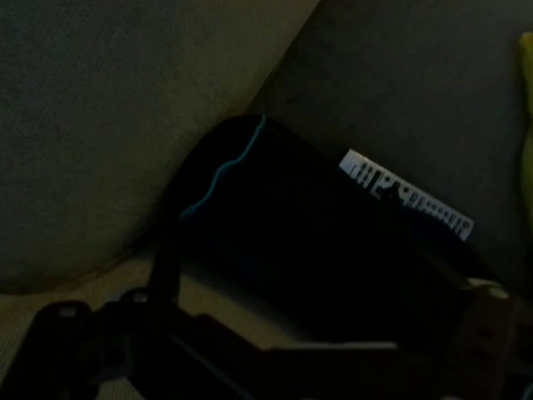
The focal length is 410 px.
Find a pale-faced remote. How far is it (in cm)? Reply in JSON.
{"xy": [407, 194], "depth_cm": 50.0}
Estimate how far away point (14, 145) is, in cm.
27.0
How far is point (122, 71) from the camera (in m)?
0.28
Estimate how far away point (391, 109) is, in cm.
49.8
